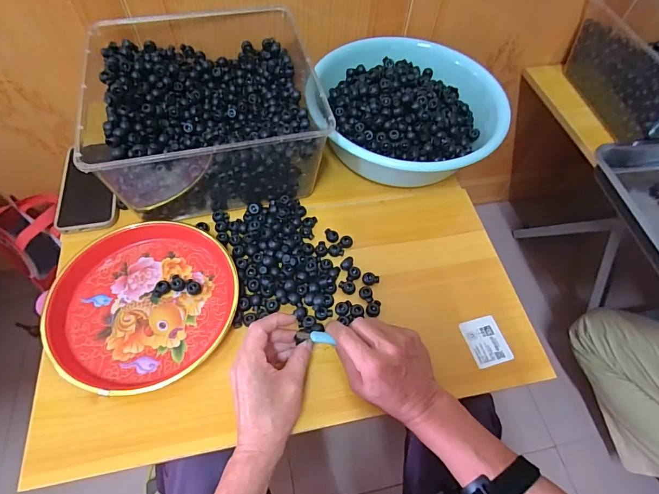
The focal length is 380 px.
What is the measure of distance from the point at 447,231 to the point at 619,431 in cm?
59.2

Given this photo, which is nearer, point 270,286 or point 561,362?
point 270,286

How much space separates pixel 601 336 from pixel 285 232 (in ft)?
2.161

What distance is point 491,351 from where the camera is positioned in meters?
0.473

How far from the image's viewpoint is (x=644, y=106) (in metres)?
0.575

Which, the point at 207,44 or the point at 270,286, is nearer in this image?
the point at 270,286

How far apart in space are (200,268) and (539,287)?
0.917 meters

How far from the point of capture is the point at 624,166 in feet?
2.132

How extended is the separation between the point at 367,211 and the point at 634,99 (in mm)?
436

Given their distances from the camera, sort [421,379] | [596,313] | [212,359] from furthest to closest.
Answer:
1. [596,313]
2. [212,359]
3. [421,379]

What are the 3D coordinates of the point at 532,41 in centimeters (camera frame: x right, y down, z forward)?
(35.5, -36.0, 67.6)

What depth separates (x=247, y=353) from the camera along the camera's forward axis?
37.7cm

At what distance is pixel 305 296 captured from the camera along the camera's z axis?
0.485 metres

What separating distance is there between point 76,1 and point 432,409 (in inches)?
26.18

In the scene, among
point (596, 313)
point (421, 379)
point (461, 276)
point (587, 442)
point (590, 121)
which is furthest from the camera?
point (587, 442)

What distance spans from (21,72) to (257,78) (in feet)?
1.134

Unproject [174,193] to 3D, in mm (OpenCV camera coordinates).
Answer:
(-198, -68, 486)

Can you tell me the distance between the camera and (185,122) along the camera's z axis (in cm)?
55.3

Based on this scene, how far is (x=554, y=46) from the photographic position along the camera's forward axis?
69.5 centimetres

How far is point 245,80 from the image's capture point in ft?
1.968

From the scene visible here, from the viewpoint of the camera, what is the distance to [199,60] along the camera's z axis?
581mm

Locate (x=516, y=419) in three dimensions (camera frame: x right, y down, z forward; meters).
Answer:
(0.448, 0.413, 0.927)

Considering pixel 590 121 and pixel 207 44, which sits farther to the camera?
pixel 590 121
